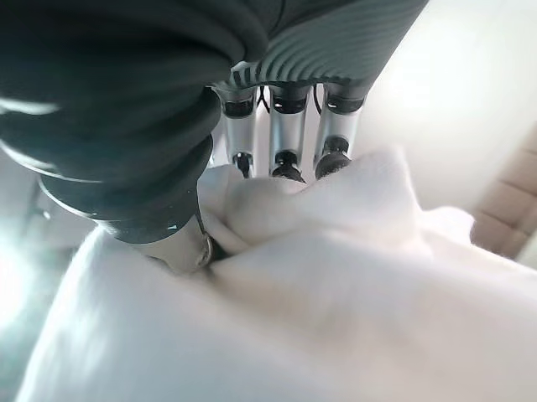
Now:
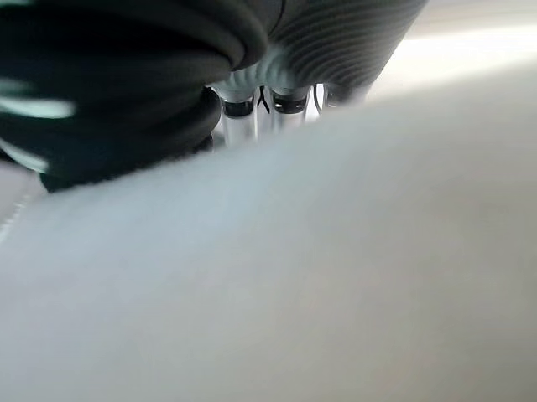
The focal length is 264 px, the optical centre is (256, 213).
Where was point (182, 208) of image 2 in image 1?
out of view
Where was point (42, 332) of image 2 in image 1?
out of view
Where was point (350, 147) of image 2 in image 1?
out of view
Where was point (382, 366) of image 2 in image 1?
out of view
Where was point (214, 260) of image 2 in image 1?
out of view
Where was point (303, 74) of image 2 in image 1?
on the gripper
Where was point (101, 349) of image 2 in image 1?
out of view
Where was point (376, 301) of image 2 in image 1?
out of view
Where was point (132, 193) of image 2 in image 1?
out of view
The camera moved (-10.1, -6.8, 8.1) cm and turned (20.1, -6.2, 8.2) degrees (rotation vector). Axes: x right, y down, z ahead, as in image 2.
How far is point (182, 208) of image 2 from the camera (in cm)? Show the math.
Same point in image 1: out of view, so can't triangulate
Depth by eye ≈ 6.5 cm
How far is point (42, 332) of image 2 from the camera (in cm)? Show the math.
Same point in image 1: out of view, so can't triangulate
Depth by eye ≈ 5.2 cm
